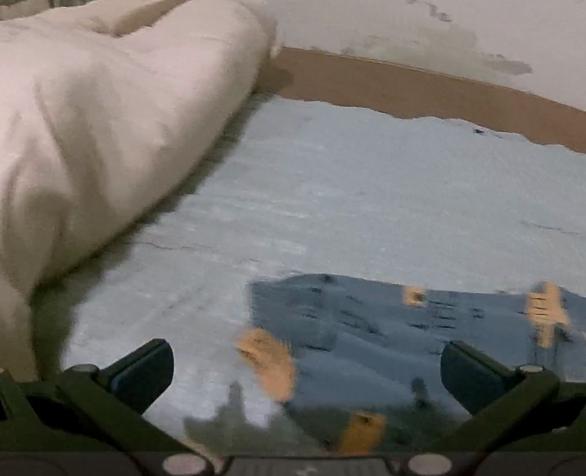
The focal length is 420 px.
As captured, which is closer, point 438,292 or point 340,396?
point 340,396

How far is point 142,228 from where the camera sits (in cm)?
41.8

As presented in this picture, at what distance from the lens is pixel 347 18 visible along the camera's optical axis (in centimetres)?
139.6

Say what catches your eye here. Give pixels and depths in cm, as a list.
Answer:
- bed (417, 202): 48.5 cm
- bulky cream duvet (39, 134): 26.1 cm
- pants (389, 337): 28.2 cm

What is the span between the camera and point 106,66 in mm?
380

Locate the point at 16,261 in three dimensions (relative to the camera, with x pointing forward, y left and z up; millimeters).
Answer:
(230, 181, -15)

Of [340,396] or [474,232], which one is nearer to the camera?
[340,396]

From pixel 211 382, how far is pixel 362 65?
4.184 feet

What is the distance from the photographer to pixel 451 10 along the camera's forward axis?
124.2 centimetres

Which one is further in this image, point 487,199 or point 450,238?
point 487,199

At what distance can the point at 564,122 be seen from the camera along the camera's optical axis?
1037 millimetres

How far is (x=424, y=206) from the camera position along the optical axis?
476mm

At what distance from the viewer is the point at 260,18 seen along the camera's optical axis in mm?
801

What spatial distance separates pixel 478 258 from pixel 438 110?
0.688 meters

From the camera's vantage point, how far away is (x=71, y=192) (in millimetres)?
286

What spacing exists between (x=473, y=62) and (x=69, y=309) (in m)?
1.486

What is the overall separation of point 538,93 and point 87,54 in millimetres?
1475

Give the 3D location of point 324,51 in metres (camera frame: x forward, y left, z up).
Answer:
(1.483, -0.116, 0.710)
